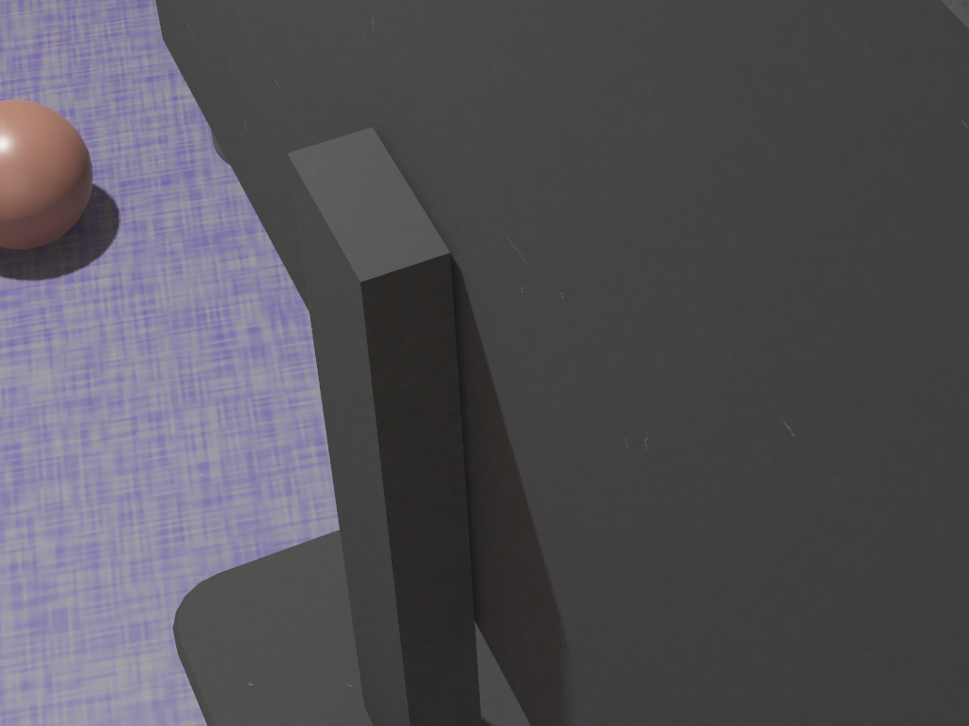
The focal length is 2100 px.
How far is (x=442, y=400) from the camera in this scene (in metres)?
0.582

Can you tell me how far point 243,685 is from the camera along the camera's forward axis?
77.8cm

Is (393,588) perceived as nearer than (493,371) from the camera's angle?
No

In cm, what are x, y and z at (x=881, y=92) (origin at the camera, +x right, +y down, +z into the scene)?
(5.6, -3.8, 29.7)

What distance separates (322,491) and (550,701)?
0.264 meters

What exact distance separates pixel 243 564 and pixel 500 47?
0.404 metres

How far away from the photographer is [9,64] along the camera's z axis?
3.437 feet

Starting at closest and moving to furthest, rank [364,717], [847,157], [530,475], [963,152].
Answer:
[963,152] < [847,157] < [530,475] < [364,717]

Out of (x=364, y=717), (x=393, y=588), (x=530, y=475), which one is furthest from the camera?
(x=364, y=717)

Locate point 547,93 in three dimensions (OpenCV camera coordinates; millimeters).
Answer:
(13, -56, 434)

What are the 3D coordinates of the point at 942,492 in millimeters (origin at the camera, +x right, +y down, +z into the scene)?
(70, 20, 320)

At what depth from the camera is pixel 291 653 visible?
0.787 metres

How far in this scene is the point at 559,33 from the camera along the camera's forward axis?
0.415 meters

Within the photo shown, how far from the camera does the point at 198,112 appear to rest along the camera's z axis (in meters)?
1.018

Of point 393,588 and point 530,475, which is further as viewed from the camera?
point 393,588

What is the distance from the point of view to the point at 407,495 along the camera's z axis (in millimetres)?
605

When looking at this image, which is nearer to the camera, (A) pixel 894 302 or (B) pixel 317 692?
(A) pixel 894 302

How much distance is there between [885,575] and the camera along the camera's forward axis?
1.151ft

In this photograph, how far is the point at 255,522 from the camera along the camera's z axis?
0.843 meters

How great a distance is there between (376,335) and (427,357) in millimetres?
20

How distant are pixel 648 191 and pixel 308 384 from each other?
50.9 cm

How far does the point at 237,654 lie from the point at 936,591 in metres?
0.488

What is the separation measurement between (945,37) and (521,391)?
262mm
